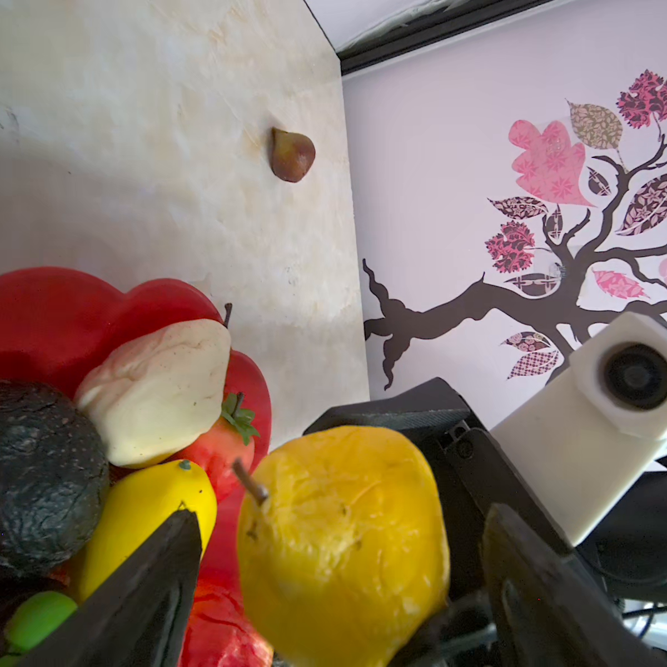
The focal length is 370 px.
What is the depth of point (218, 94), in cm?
35.8
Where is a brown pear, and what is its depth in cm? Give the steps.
Location: (293, 154)
Opposite edges: (270, 152), (313, 162)
Span in the image = sqrt((313 - 270)^2 + (162 - 152)^2) = 44 px
Physical span: about 4.9 cm
Distance from the camera = focal length * physical span / span in the image = 370 * 4.9 / 44 = 41.2 cm
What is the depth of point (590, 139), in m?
0.614
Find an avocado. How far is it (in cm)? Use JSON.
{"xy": [23, 482], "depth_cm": 14.3}
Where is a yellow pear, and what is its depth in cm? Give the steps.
Location: (341, 545)
Opposite edges: (238, 546), (447, 546)
Span in the image = 447 - 238 = 209 px
Physical span: about 5.0 cm
Distance from the camera = focal length * physical span / span in the image = 370 * 5.0 / 209 = 8.9 cm
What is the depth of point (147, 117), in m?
0.277
